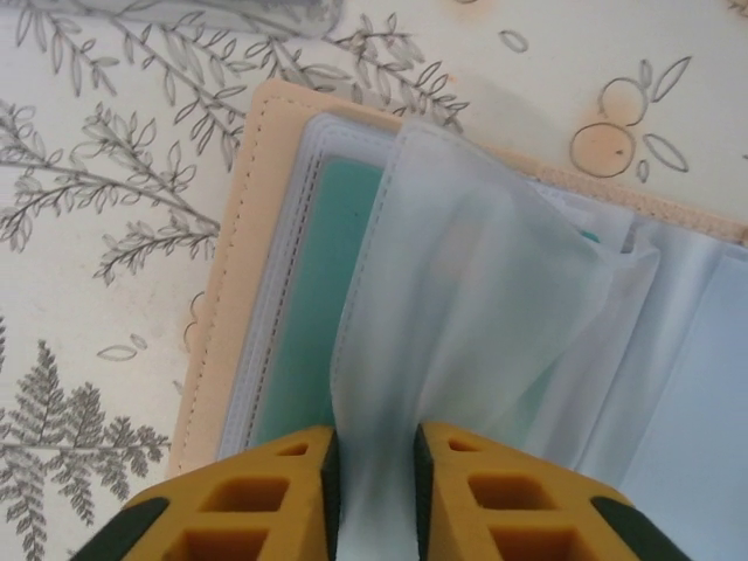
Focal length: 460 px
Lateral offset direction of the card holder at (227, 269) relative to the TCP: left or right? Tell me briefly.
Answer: Left, judging by the image.
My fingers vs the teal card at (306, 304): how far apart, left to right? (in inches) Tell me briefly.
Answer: 0.6 inches left, approximately.
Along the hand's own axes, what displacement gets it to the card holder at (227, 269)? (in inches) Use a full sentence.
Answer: It's 1.3 inches left, 1.1 inches up and 1.0 inches forward in the gripper's frame.
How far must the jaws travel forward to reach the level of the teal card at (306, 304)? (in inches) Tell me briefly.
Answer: Approximately 0.7 inches.
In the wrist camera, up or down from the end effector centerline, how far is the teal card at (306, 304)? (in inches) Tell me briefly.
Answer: A correction of 0.9 inches up.
